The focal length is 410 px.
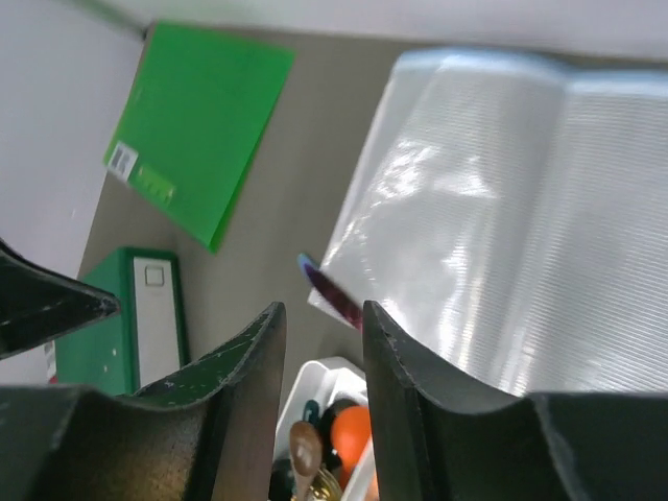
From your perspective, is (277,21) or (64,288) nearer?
(64,288)

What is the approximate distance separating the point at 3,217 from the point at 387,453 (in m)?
0.757

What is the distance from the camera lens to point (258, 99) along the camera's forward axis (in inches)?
17.90

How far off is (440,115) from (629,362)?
21.7 centimetres

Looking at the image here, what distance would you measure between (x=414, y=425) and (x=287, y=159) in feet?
1.278

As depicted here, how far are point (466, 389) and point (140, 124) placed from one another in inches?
25.18

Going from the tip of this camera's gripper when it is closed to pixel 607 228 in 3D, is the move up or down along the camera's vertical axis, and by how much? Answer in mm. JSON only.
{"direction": "up", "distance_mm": 37}

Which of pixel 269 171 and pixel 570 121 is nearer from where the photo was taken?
pixel 570 121

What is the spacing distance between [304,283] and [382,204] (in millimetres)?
110

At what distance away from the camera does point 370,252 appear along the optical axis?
0.359m

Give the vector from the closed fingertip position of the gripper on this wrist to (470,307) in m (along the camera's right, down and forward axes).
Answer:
(0.105, 0.020, 0.155)

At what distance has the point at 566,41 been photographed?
0.907ft

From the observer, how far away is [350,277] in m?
0.368

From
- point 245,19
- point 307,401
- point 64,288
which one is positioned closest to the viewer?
point 64,288

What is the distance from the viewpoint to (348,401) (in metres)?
0.346

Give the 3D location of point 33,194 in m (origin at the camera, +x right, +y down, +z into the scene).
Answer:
(-0.478, -0.095, 0.645)

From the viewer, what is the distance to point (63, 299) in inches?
11.91

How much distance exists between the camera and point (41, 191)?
650 mm

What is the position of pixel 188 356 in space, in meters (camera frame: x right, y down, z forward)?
(-0.175, 0.123, 0.490)

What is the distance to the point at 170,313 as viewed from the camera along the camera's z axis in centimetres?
48.8

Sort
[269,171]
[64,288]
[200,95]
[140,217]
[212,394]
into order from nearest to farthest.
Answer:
[212,394] → [64,288] → [269,171] → [200,95] → [140,217]

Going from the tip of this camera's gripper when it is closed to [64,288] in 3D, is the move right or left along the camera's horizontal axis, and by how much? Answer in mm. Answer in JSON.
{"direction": "left", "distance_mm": 198}

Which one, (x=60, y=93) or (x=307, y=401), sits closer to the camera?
(x=307, y=401)

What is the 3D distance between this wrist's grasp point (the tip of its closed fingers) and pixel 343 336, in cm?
22.5

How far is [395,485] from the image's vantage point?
7.9 cm

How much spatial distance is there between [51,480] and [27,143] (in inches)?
29.78

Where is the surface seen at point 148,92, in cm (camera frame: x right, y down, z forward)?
(-26.9, -23.5, 58.9)
